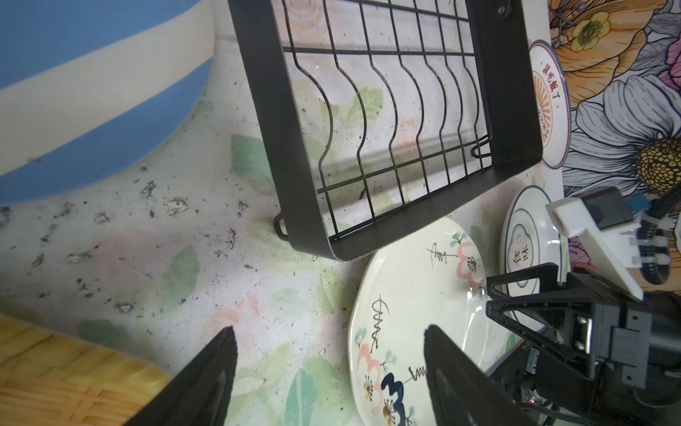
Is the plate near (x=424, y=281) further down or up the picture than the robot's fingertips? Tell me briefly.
In the picture, the plate near (x=424, y=281) appears further up.
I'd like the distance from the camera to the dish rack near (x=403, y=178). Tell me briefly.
Roughly 23.6 centimeters from the viewpoint.
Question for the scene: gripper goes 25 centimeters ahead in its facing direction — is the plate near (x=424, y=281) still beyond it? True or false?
False
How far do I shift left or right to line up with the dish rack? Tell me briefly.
Around 7.3 centimeters to the right.
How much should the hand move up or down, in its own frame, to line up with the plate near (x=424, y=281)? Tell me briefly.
The gripper should go 9.4 centimeters down.
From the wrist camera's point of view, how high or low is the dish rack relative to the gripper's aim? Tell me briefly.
Around 0.4 centimeters up, I think.
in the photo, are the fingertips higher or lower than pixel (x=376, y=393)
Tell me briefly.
In the photo, the fingertips appear higher than pixel (x=376, y=393).
